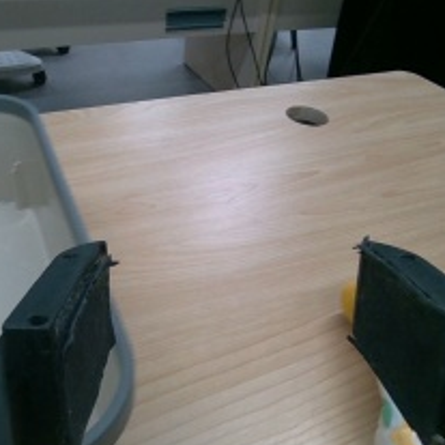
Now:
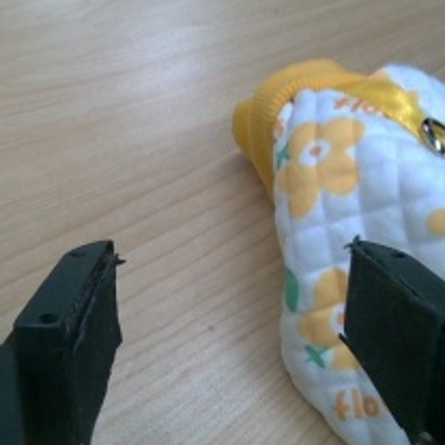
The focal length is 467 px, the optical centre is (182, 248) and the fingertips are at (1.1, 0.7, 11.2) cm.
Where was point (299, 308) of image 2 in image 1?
[392, 425]
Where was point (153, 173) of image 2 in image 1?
[282, 320]
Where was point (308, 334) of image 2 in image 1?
[397, 442]
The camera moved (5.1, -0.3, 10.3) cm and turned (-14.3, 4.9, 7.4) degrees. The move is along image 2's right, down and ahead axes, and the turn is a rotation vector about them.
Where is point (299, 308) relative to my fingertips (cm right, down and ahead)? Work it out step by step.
Match in image 1: (392, 425)
Lens distortion: small
Without the rotation = (392, 425) rotated by (14.3, -4.9, -7.4) degrees = (348, 274)
Disparity in x = 348 - 299 = 49 px
Pixels from centre = 348 - 182 = 166 px
Depth = (focal length * move right - pixels from centre * move ahead) / disparity = (467 * 5.1 - 166 * 10.3) / 49 = (2381.7 - 1709.8) / 49 = 671.9 / 49 = 13.7 cm
Right of the camera = (x - centre x) * depth / focal length = (299 - 182) * 13.7 / 467 = 3.4 cm
Down from the camera = (y - centre y) * depth / focal length = (308 - 248) * 13.7 / 467 = 1.8 cm
From the fingertips = (right, down, depth) - fingertips = (3.4, 1.8, 13.7) - (1.1, 0.7, 11.2) = (2.3, 1.1, 2.5) cm
Between the fingers? no
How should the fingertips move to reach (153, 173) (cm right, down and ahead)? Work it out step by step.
Match in image 1: (282, 320)
Lens distortion: small
Without the rotation = (282, 320) rotated by (14.3, -4.9, -7.4) degrees = (241, 192)
Disparity in x = 241 - 153 = 88 px
Pixels from centre = 241 - 182 = 59 px
Depth = (focal length * move right - pixels from centre * move ahead) / disparity = (467 * 5.1 - 59 * 10.3) / 88 = (2381.7 - 607.7) / 88 = 1774 / 88 = 20.2 cm
Right of the camera = (x - centre x) * depth / focal length = (153 - 182) * 20.2 / 467 = -1.3 cm
Down from the camera = (y - centre y) * depth / focal length = (173 - 248) * 20.2 / 467 = -3.2 cm
From the fingertips = (right, down, depth) - fingertips = (-1.3, -3.2, 20.2) - (1.1, 0.7, 11.2) = (-2.4, -3.9, 9.0) cm
Between the fingers? no
